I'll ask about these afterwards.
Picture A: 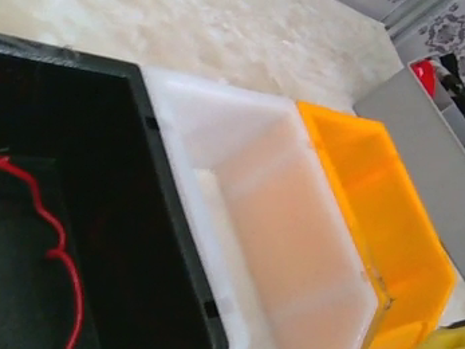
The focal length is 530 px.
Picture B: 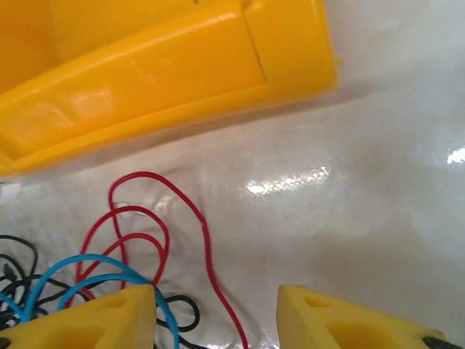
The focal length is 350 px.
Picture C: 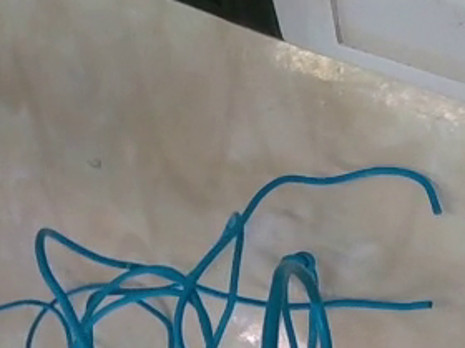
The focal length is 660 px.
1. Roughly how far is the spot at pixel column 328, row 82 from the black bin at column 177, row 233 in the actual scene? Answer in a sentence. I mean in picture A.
The actual distance between the spot at pixel column 328, row 82 and the black bin at column 177, row 233 is close to 41.1 cm.
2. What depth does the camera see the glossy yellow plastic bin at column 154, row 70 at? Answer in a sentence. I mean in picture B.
Relative to the camera, the glossy yellow plastic bin at column 154, row 70 sits at a depth of 8.5 cm.
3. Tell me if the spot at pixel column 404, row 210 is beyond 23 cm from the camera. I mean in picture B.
No
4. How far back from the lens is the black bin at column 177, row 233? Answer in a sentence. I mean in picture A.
The black bin at column 177, row 233 appears at a camera distance of 22.5 cm.
